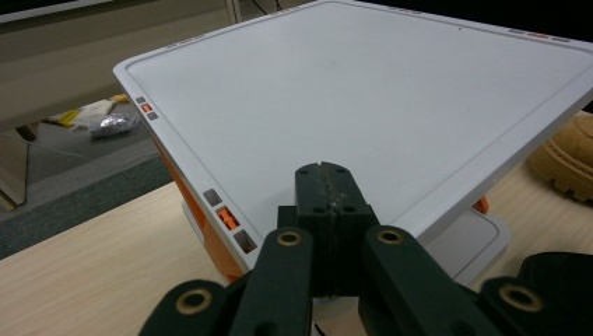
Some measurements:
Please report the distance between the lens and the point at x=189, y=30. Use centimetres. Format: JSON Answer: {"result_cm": 129.5}
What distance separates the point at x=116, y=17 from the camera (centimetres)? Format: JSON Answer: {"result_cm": 112.7}
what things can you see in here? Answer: there's a white board-like top with orange parts, a dark gripper, a light wooden table, a tan ridged object on the right, and some plastic bags in the background.
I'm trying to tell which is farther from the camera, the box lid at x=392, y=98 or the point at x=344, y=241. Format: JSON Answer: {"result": "box lid at x=392, y=98"}
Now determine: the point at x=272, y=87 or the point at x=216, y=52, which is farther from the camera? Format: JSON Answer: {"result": "point at x=216, y=52"}
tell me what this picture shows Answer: a closed dark gripper is in front of a large white flat top with orange parts beneath it, sitting on a light wooden surface in a room with a grey carpet.
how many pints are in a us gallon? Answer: there are 8 pints in a us gallon.
